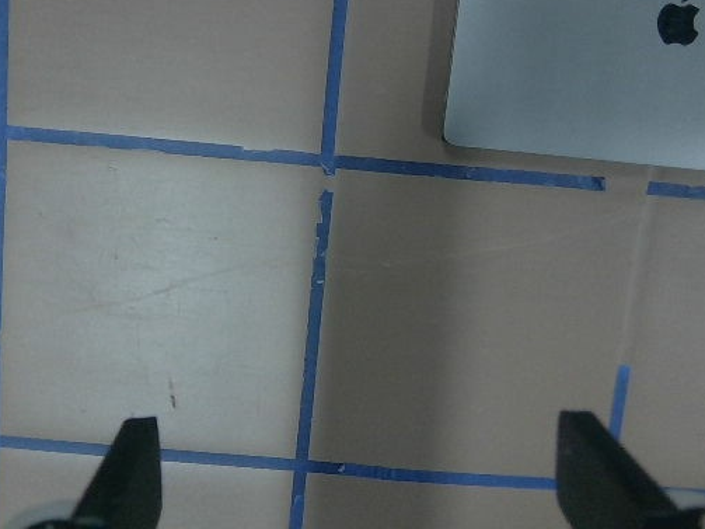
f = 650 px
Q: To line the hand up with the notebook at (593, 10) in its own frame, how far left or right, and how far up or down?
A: 18.7 centimeters to the right; 15.2 centimeters up.
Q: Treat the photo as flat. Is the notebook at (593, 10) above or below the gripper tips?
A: Above.
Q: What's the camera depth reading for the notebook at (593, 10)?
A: 45.3 centimeters.
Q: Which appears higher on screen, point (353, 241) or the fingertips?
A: Point (353, 241).
